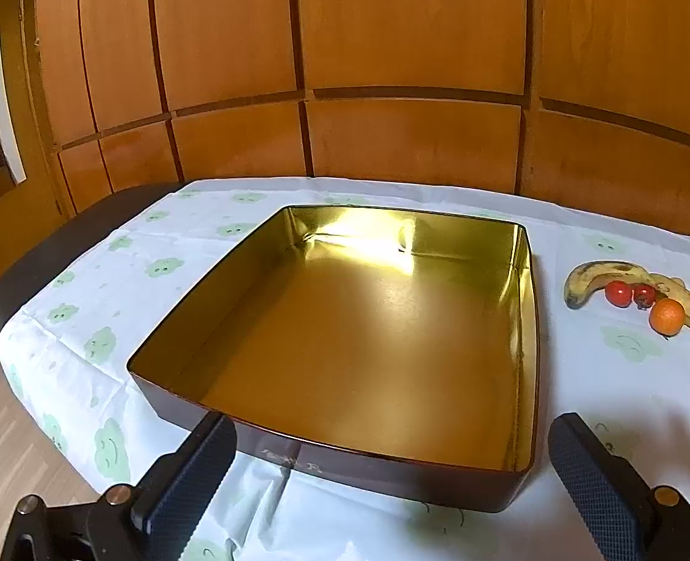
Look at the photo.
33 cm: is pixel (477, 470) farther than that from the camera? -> No.
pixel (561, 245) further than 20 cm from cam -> Yes.
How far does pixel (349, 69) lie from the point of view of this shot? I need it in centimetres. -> 55.3 cm.
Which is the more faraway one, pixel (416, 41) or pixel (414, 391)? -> Pixel (416, 41).
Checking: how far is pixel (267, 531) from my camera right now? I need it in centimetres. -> 18.9 cm.
